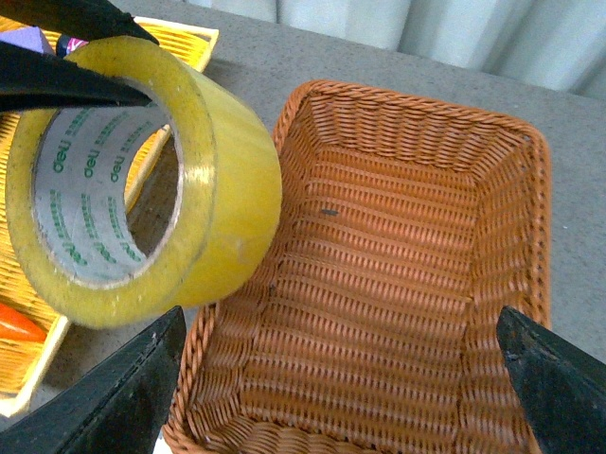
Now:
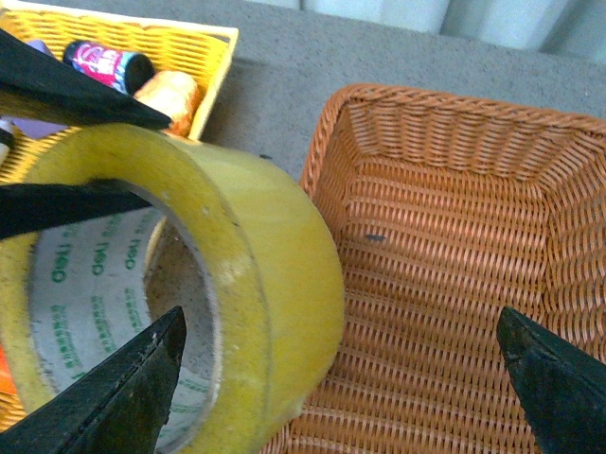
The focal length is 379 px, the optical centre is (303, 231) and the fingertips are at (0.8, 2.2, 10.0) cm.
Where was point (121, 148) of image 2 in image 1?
[121, 52]
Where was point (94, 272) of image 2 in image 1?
[85, 174]
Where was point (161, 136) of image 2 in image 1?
[152, 43]
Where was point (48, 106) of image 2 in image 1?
[73, 13]
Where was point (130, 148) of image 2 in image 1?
[127, 53]
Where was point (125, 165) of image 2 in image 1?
[123, 65]
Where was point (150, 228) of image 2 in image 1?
[133, 149]
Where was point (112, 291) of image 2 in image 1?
[98, 195]
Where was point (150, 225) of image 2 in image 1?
[134, 146]
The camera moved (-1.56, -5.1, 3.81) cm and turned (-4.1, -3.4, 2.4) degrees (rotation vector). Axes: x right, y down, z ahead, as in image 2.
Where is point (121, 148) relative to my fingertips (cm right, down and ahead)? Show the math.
Match in image 1: (121, 52)
Lens distortion: small
With the camera's turn undone = (121, 52) rotated by (4.1, 3.4, -2.4) degrees = (134, 31)
Parallax in y = 31 − 148 = -117 px
Pixels from centre = 31 − 231 = -200 px
Depth = (focal length × move down − pixels from centre × move ahead) ÷ parallax = (379 × (-5.1) − (-200) × 3.81) ÷ (-117) = (-1932.9 − (-762)) ÷ (-117) = -1170.9 ÷ (-117) = 10.0 cm
Right of the camera = (x − centre x) × depth ÷ focal length = (121 − 303) × 10.0 ÷ 379 = -4.8 cm
Down from the camera = (y − centre y) × depth ÷ focal length = (148 − 231) × 10.0 ÷ 379 = -2.2 cm
Offset = (right, down, depth) − fingertips = (-4.8, -2.2, 10.0) − (0.8, 2.2, 10.0) = (-5.6, -4.4, 0.0) cm
If I closed now, would that point be between the fingertips? no
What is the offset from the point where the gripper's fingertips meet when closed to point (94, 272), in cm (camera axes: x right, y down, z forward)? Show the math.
Match in image 1: (85, 174)
Lens distortion: small
With the camera's turn undone = (85, 174) rotated by (4.1, 3.4, -2.4) degrees = (109, 157)
Parallax in y = 157 − 272 = -115 px
Pixels from centre = 157 − 231 = -74 px
Depth = (focal length × move down − pixels from centre × move ahead) ÷ parallax = (379 × (-5.1) − (-74) × 3.81) ÷ (-115) = (-1932.9 − (-281.94)) ÷ (-115) = -1650.96 ÷ (-115) = 14.4 cm
Right of the camera = (x − centre x) × depth ÷ focal length = (94 − 303) × 14.4 ÷ 379 = -7.9 cm
Down from the camera = (y − centre y) × depth ÷ focal length = (272 − 231) × 14.4 ÷ 379 = 1.6 cm
Offset = (right, down, depth) − fingertips = (-7.9, 1.6, 14.4) − (0.8, 2.2, 10.0) = (-8.7, -0.6, 4.4) cm
If I closed now, would that point be between the fingertips? no
